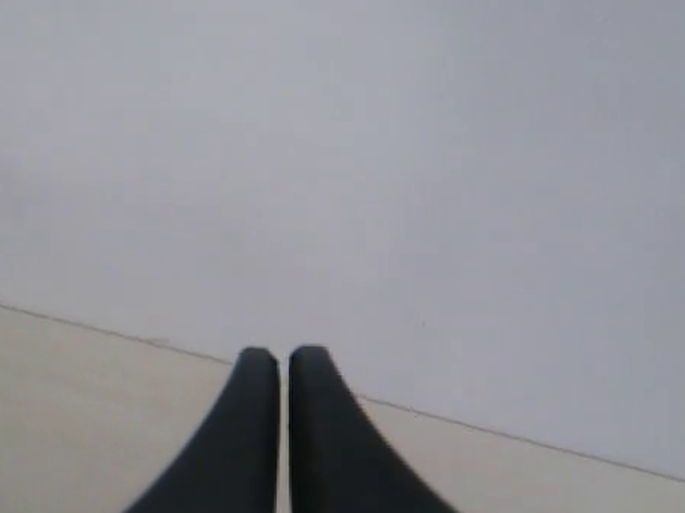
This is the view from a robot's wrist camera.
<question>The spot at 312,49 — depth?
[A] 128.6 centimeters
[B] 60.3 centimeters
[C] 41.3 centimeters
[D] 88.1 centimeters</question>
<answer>[C] 41.3 centimeters</answer>
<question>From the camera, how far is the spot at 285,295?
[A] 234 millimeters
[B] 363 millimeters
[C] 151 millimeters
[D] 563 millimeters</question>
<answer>[D] 563 millimeters</answer>
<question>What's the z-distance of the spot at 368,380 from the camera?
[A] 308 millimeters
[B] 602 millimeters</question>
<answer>[B] 602 millimeters</answer>
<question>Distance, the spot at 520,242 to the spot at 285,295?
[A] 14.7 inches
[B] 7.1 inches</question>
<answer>[B] 7.1 inches</answer>
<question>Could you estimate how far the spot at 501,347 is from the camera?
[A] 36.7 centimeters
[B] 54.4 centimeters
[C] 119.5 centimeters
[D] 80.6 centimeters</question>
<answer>[B] 54.4 centimeters</answer>
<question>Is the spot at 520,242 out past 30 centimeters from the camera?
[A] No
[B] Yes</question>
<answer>[B] Yes</answer>
